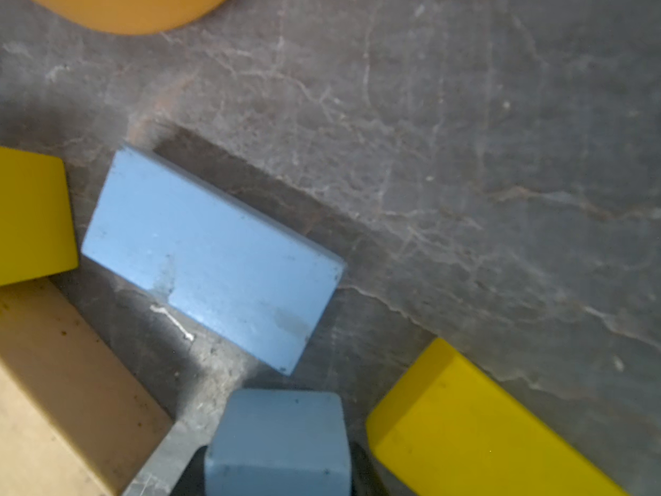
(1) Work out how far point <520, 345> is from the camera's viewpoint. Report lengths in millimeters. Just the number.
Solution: 99
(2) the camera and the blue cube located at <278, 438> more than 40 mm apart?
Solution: yes
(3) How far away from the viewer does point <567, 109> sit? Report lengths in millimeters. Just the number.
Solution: 93
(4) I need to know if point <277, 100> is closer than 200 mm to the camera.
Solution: yes
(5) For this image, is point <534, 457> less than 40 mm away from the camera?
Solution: no
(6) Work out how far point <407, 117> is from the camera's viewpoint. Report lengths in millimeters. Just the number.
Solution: 93
